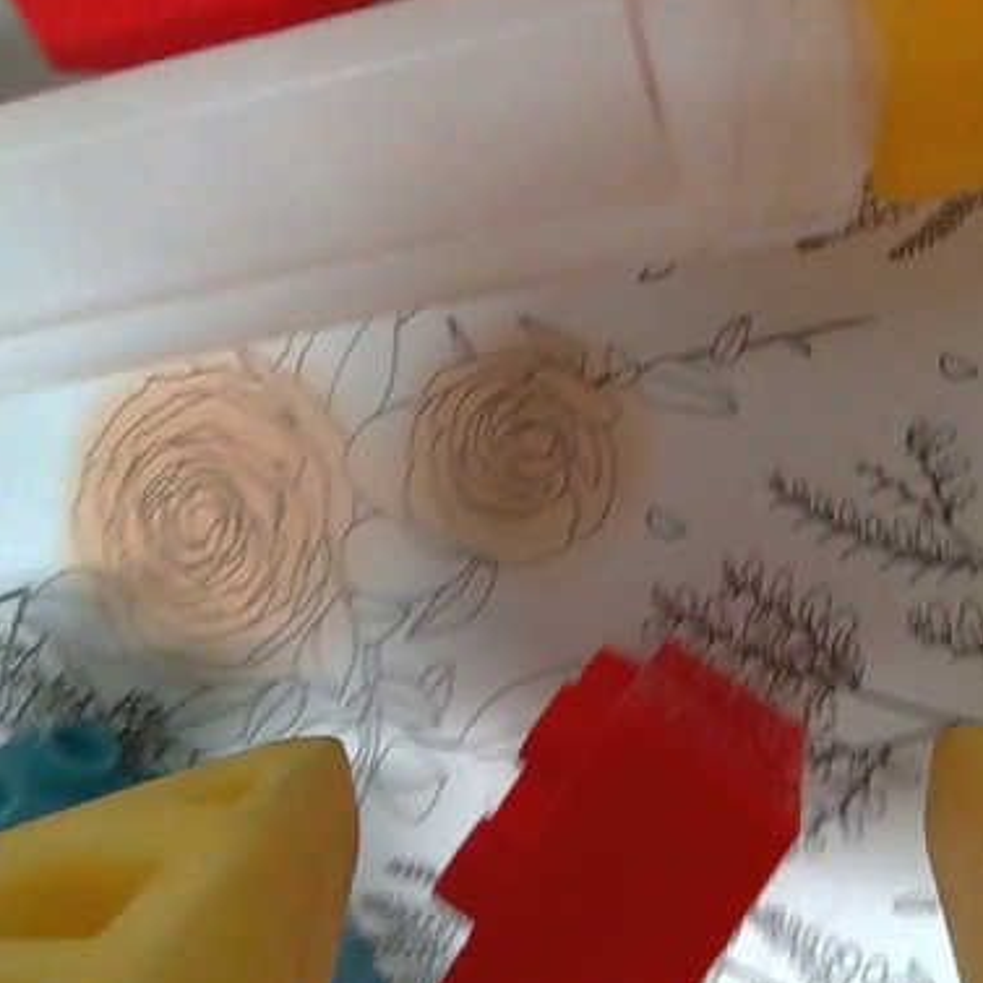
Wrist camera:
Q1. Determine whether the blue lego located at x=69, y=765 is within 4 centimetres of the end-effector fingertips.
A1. nope

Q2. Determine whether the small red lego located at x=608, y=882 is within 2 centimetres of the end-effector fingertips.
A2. yep

